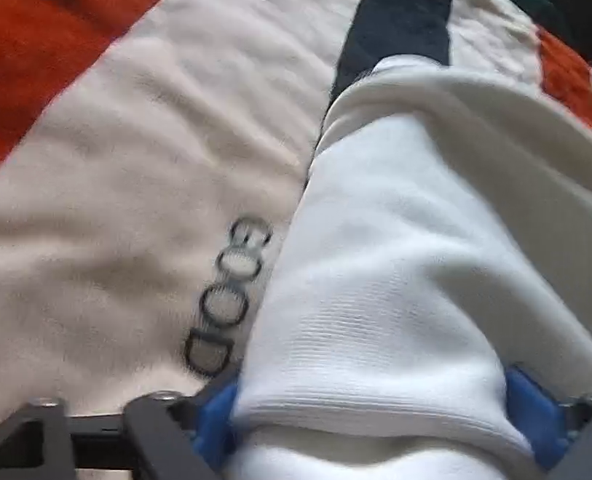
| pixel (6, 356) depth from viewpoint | 135 millimetres |
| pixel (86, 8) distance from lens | 234 millimetres |
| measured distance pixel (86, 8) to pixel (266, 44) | 103 millimetres |
